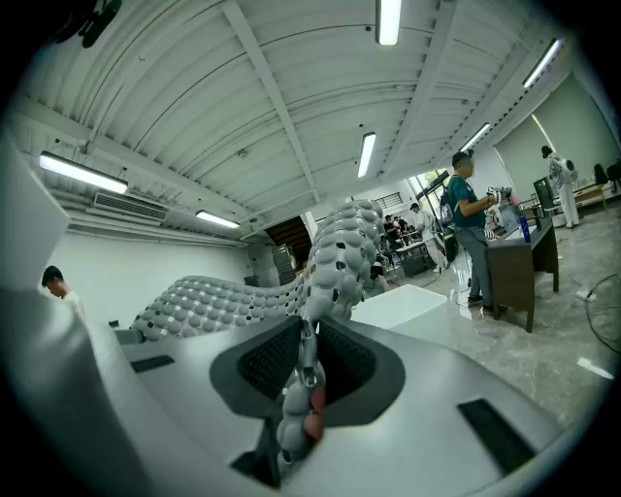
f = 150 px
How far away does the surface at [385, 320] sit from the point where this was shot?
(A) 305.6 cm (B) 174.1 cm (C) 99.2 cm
C
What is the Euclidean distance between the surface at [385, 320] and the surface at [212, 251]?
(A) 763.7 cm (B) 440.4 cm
B
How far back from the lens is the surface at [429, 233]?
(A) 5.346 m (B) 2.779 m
B
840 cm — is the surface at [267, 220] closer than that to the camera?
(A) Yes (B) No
A
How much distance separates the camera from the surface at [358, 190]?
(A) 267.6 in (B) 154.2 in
B
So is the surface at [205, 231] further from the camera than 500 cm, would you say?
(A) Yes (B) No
B
